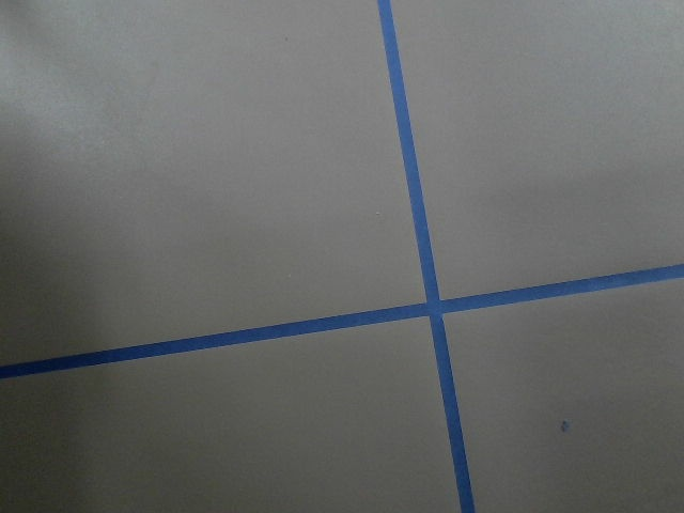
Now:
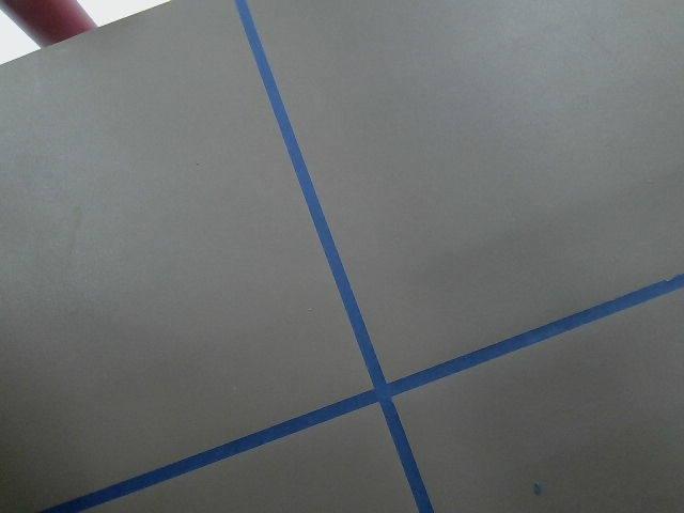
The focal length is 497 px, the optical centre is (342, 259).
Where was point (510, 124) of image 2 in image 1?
[627, 59]
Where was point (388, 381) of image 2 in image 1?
[442, 298]
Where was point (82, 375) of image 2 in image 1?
[141, 234]
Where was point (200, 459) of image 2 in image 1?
[246, 334]
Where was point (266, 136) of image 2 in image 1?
[364, 22]
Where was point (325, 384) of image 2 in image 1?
[379, 288]
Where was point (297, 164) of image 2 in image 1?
[391, 58]
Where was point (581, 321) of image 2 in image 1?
[649, 278]
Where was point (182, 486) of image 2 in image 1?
[225, 356]
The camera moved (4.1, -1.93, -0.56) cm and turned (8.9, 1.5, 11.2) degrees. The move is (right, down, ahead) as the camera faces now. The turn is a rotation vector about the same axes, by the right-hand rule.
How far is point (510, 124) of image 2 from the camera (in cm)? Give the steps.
In image 1: (627, 59)
Lens distortion: small
Corrected for the turn = (627, 59) rotated by (-8.9, -1.5, -11.2) degrees = (561, 100)
Parallax in x = 561 - 510 = 51 px
Pixels from centre = 561 - 342 = 219 px
Depth = (focal length * move right - pixels from centre * move ahead) / parallax = (497 * 4.1 - 219 * (-0.56)) / 51 = (2037.7 - (-122.64)) / 51 = 2160.34 / 51 = 42.4 cm
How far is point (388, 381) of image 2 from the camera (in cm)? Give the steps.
In image 1: (442, 298)
Lens distortion: small
Corrected for the turn = (442, 298) rotated by (-8.9, -1.5, -11.2) degrees = (444, 357)
Parallax in x = 444 - 388 = 56 px
Pixels from centre = 444 - 342 = 102 px
Depth = (focal length * move right - pixels from centre * move ahead) / parallax = (497 * 4.1 - 102 * (-0.56)) / 56 = (2037.7 - (-57.12)) / 56 = 2094.82 / 56 = 37.4 cm
